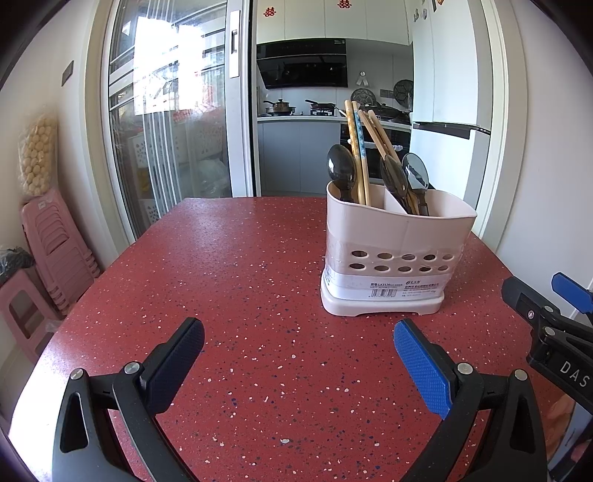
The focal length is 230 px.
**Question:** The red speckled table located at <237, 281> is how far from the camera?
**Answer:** Estimated at 301 millimeters.

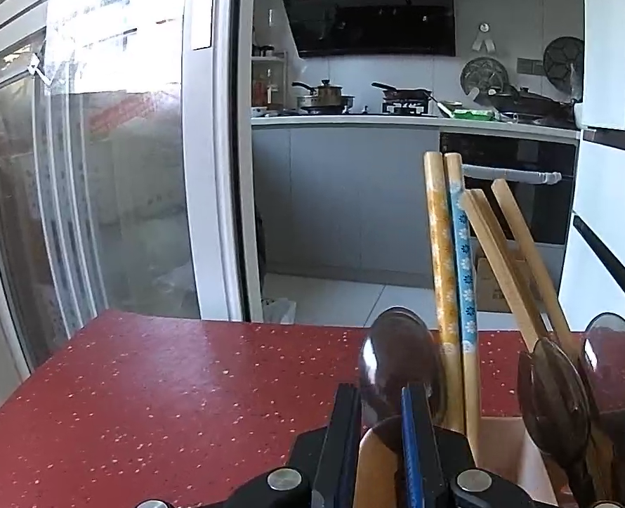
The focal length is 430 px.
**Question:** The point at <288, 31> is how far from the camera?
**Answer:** Estimated at 2296 millimeters.

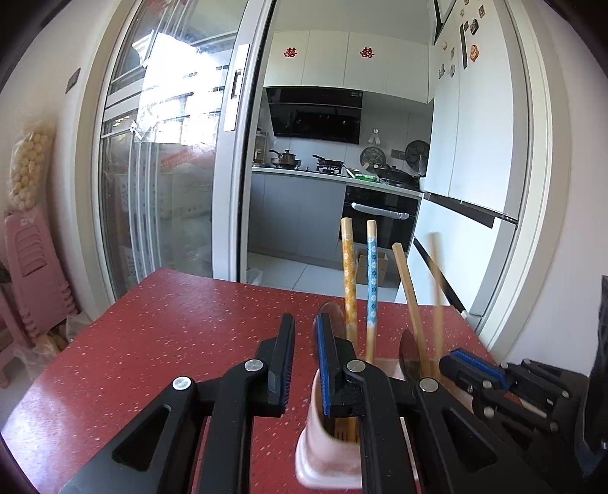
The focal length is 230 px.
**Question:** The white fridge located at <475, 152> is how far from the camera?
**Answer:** Estimated at 563 millimeters.

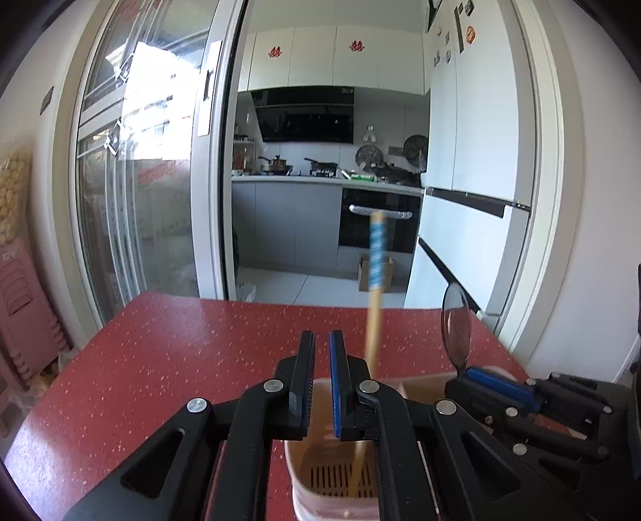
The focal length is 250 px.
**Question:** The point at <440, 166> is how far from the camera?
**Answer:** Estimated at 951 millimeters.

